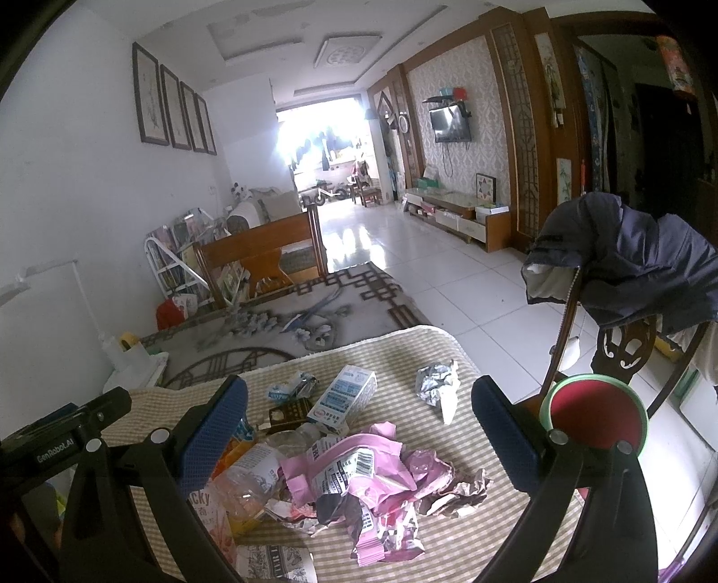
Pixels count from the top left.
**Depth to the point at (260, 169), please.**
318.2 cm, roughly.

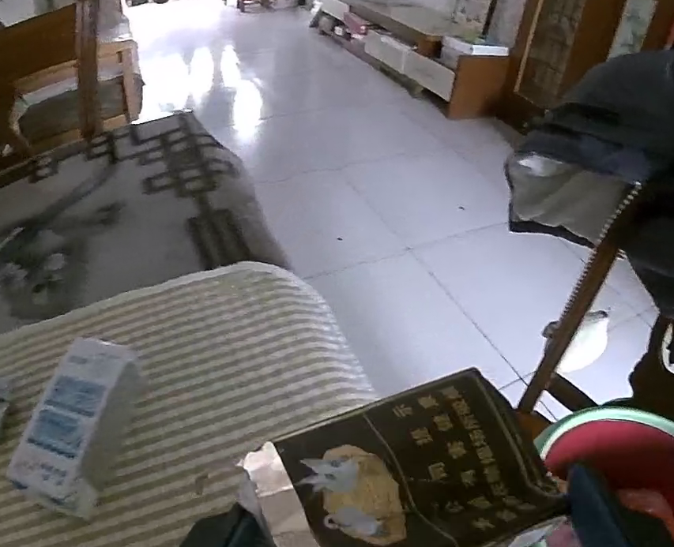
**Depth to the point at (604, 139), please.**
46.0 cm, roughly.

